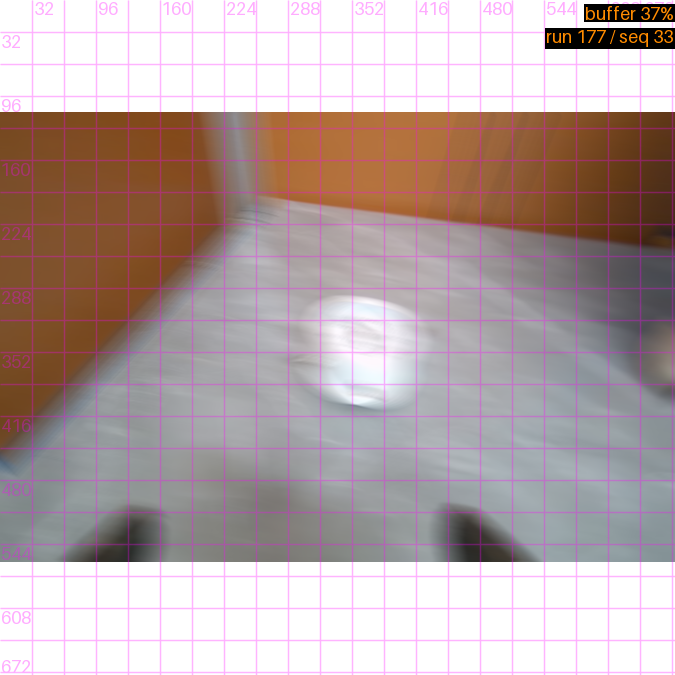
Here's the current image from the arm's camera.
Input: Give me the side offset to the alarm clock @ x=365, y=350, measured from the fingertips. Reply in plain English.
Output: Measured sideways from the fingers, the position of the alarm clock @ x=365, y=350 is 5.4 cm to the right.
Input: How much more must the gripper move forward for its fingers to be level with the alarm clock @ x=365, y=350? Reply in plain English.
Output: Counting only the direction the gripper points, the alarm clock @ x=365, y=350 is ahead of the jaw tips by 15.6 cm.
